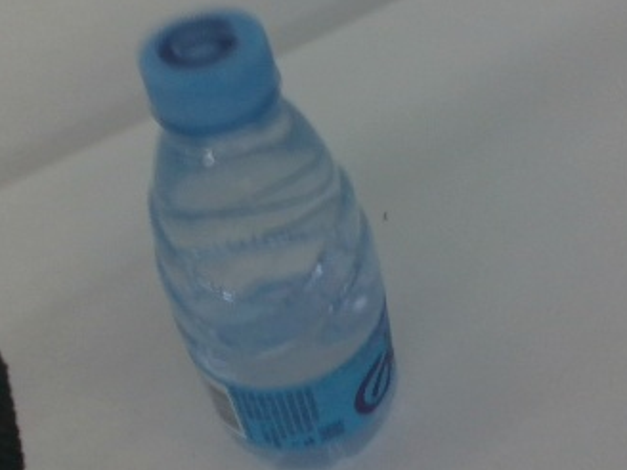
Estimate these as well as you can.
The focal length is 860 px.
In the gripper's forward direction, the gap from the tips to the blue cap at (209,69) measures 8.3 cm.
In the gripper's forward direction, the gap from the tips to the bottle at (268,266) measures 9.5 cm.
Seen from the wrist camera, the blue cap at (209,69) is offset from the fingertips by 2.8 cm to the left.
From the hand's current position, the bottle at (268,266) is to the left.
